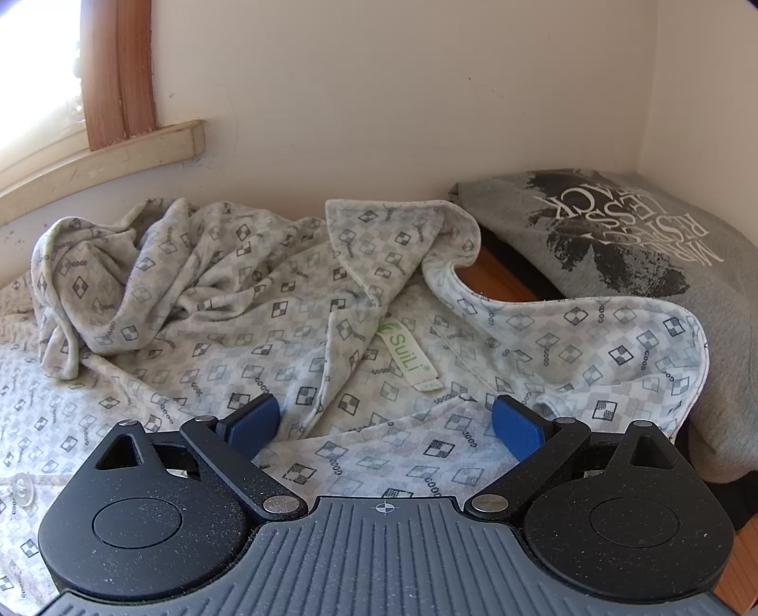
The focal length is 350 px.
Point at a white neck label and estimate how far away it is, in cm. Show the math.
Position in the image: (407, 353)
Edges: (397, 365), (420, 348)
Apparent size = √((420 - 397)² + (365 - 348)²) = 29 px
Real size ≈ 1.8 cm
Depth = focal length × real size / apparent size = 350 × 1.8 / 29 = 21.7 cm
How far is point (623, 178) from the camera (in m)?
0.371
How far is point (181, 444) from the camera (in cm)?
7.7
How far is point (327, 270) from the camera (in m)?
0.309
